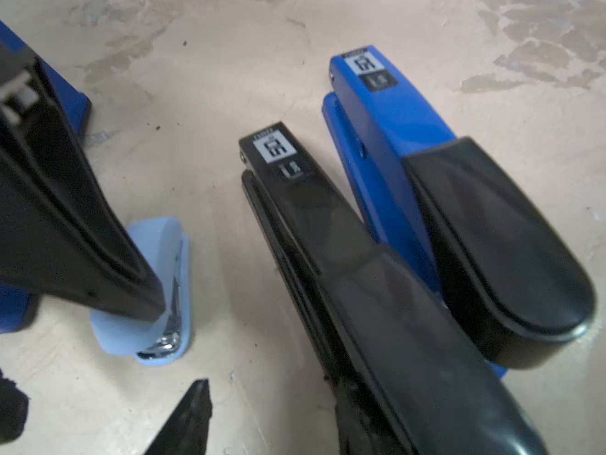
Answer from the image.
Depth of pixel 271,380 from the viewer, in cm? Reply in plain English. -> About 13.2 centimetres from the camera.
the depth at pixel 535,375, in cm? Reply in plain English. -> Maybe 12.8 centimetres.
What is the depth value of pixel 104,38, in cm? Reply in plain English. -> I'd estimate 24.3 centimetres.
